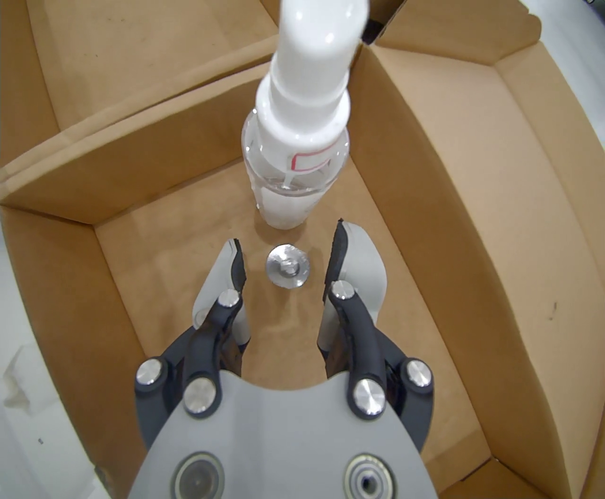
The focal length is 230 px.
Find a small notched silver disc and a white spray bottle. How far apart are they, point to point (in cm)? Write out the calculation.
Small notched silver disc: at (286, 267), depth ~ 16.4 cm
White spray bottle: at (295, 135), depth ~ 5.9 cm
Offset in the image plane ~ 4.8 cm
Depth offset = 16.4 - 5.9 = 10.5 cm
Straight-line distance = sqrt(offset in the image plane**2 + depth offset**2) = sqrt(4.8**2 + 10.5**2) = 11.5 cm
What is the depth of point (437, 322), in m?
0.169
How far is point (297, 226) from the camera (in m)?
0.173
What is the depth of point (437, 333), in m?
0.172
